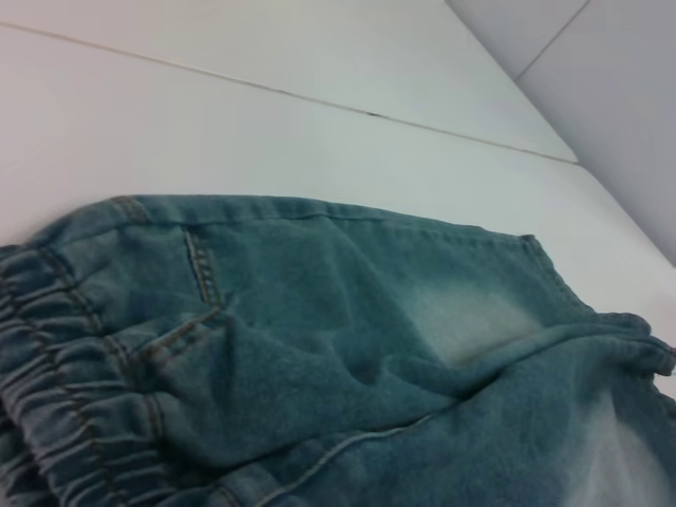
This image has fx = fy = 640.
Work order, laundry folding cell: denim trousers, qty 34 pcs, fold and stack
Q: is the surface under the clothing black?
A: No, the surface under it is white.
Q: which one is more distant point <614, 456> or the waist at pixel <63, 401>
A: point <614, 456>
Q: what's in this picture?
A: A faded blue denim garment with an elastic waistband lies rumpled on a white surface with thin seam lines.
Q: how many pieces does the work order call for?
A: 34 pcs
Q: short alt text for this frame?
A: Blue denim garment on white surface
